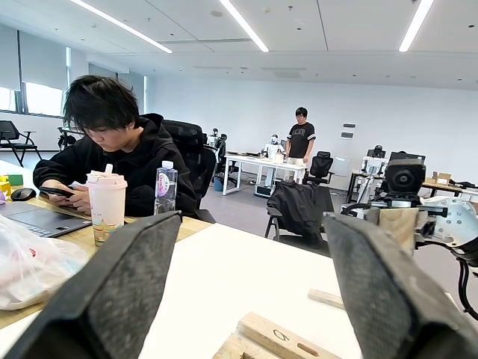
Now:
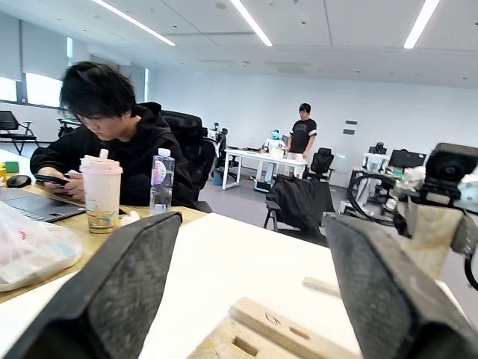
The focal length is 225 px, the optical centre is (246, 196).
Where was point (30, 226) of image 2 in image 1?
[39, 243]
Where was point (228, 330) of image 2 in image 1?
[235, 346]
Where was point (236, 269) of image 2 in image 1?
[241, 281]
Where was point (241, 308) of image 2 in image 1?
[249, 324]
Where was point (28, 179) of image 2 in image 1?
[32, 192]
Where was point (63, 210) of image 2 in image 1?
[68, 223]
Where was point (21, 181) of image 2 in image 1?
[25, 194]
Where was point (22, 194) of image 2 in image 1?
[27, 207]
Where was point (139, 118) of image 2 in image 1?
[141, 129]
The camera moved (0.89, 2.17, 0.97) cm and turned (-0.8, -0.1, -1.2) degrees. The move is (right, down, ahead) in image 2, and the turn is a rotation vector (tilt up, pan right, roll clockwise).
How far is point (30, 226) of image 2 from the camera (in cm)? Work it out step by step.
Same point in image 1: (39, 243)
Lens distortion: small
Without the rotation = (39, 243) rotated by (0.8, 0.1, 1.2) degrees = (39, 235)
Shift in x = 39 - 30 = 9 px, too small to triangulate
Depth ≈ 40.3 cm
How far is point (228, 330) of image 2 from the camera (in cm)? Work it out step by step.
Same point in image 1: (235, 346)
Lens distortion: small
Without the rotation = (235, 346) rotated by (0.8, 0.1, 1.2) degrees = (232, 341)
Shift in y = 341 - 330 = 11 px
Pixels from centre = 341 - 196 = 145 px
Depth = (focal length · move down - pixels from centre · move ahead) / shift = (225 · 2.17 - 145 · 0.97) / 11 = (488.25 - 140.65) / 11 = 347.6 / 11 = 31.6 cm
